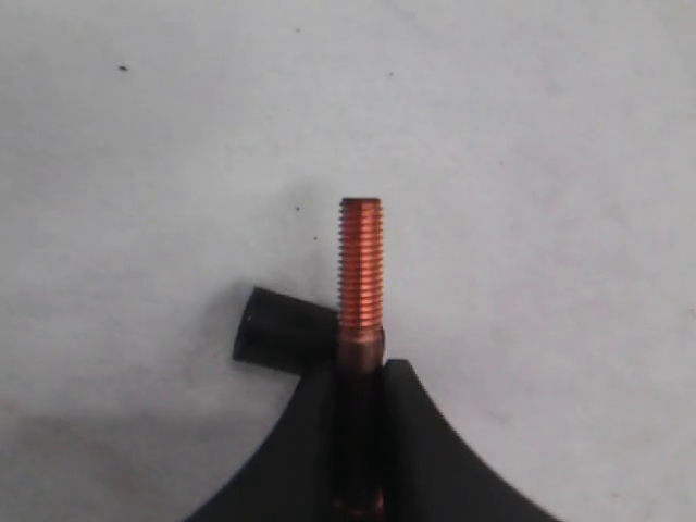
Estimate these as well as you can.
Report the depth value at the bolt at x=361, y=266.
Answer: about 4.1 inches
Please compute the straight-line distance between the point at x=57, y=220 and the sleeve at x=269, y=324.
Answer: about 2.2 inches
Between the bolt at x=361, y=266 and the point at x=500, y=322, what's the distance?
Answer: about 2.5 inches
How distant is the point at x=95, y=113 from the point at x=657, y=276?
Answer: about 6.2 inches
